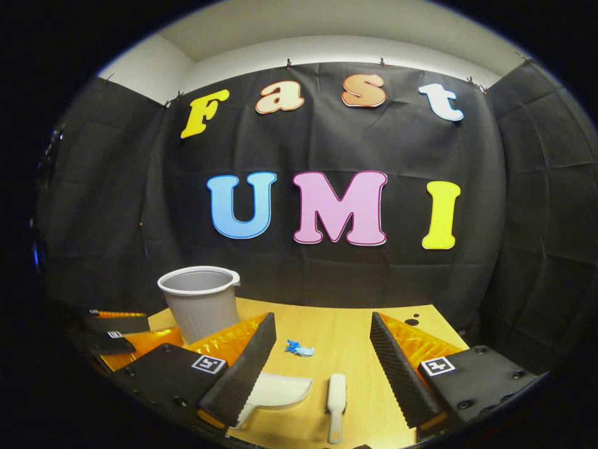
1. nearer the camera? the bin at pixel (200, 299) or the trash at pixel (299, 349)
The bin.
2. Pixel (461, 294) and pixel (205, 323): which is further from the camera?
Pixel (461, 294).
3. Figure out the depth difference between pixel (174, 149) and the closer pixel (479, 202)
24.2 centimetres.
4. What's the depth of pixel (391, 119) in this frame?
68.7 centimetres.
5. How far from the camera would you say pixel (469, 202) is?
64.2 centimetres.
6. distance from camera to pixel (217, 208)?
85.4 centimetres.
